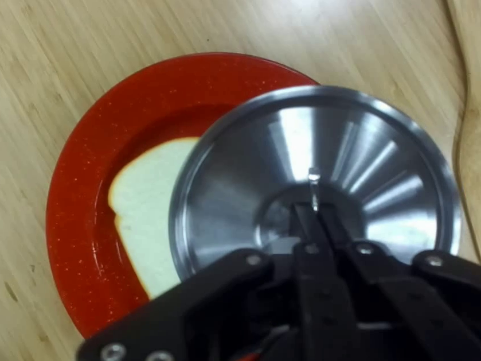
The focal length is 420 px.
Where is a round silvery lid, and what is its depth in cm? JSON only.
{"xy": [314, 144], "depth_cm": 17.2}
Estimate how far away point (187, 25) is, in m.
0.32
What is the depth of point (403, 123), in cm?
16.8
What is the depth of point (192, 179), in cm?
17.5
